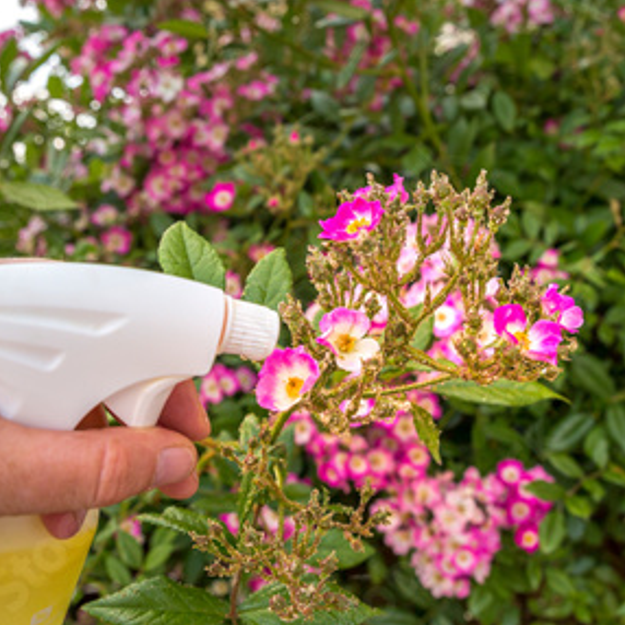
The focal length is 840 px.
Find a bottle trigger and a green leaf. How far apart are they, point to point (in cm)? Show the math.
Bottle trigger: at (140, 401), depth ≈ 25.5 cm
Green leaf: at (499, 392), depth ≈ 28.0 cm
Difference in the image plane ≈ 11.3 cm
Depth difference = 28.0 − 25.5 = 2.5 cm
Straight-line distance = √(difference in the image plane² + depth difference²) = √(11.3² + 2.5²) = 11.6 cm
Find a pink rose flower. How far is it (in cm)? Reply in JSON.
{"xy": [285, 379], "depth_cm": 25.1}
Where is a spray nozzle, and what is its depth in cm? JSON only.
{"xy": [92, 337], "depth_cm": 23.8}
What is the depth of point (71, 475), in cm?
23.9
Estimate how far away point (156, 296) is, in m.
0.240
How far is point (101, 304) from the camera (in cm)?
23.6
